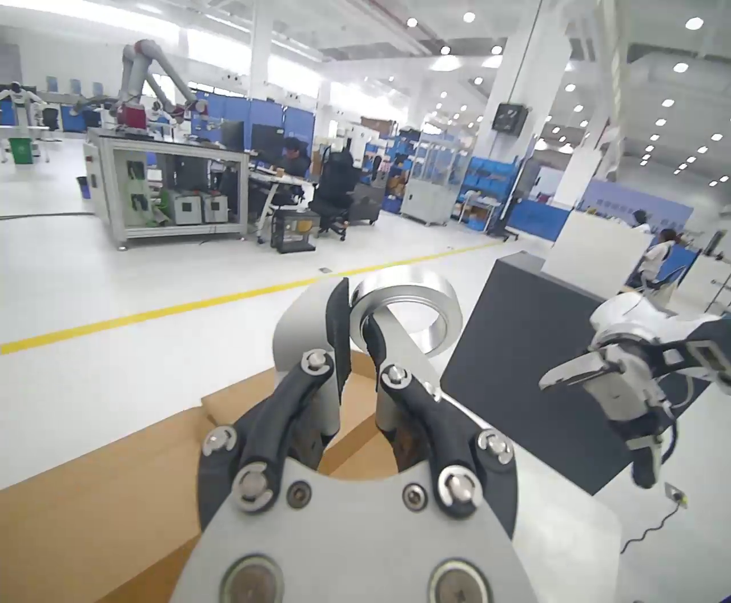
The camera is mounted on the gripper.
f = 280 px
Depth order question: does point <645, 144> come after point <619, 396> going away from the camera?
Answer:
yes
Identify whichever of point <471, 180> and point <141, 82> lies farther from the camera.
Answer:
point <471, 180>
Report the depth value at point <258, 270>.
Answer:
2.58 meters
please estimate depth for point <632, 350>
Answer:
0.29 meters
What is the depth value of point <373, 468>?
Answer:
0.46 meters
